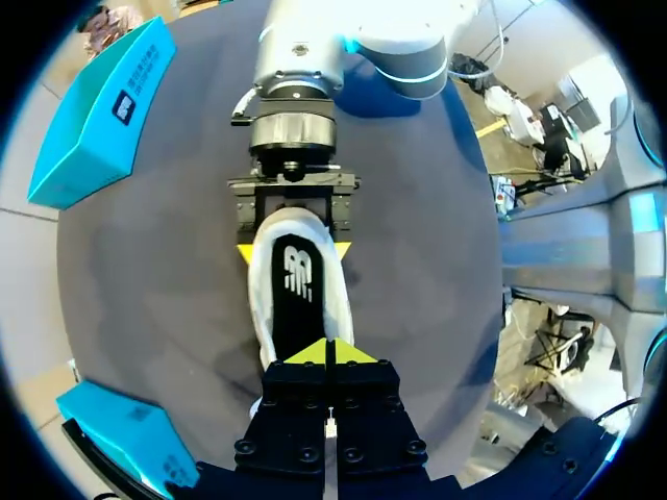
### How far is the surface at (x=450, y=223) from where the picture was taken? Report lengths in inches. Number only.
12.1

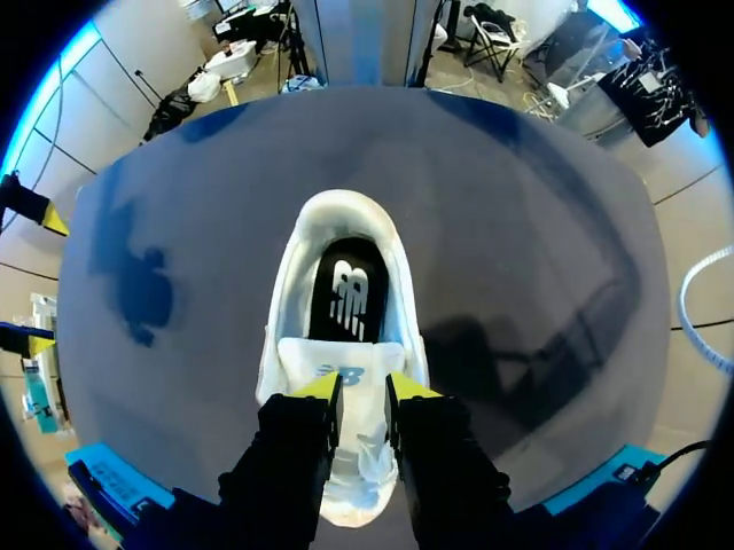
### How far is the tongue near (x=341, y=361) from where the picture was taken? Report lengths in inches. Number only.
4.7

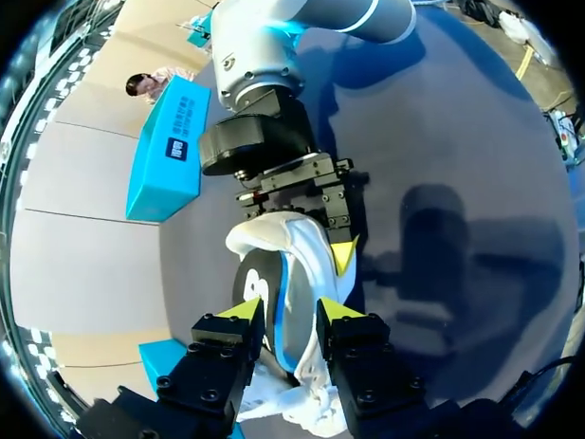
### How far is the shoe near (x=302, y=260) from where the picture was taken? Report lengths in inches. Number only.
5.6

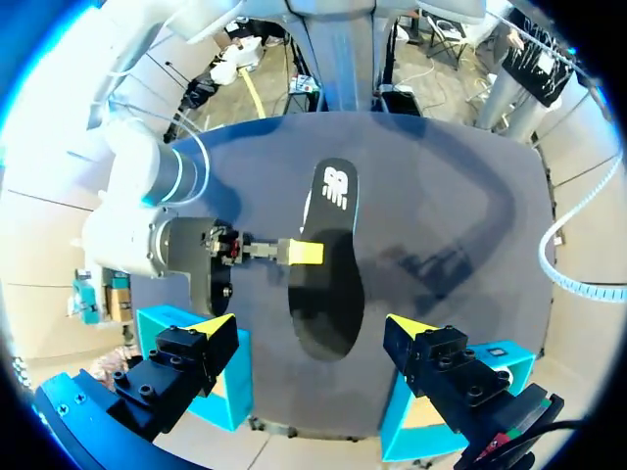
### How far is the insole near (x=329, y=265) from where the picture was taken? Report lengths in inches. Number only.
9.1

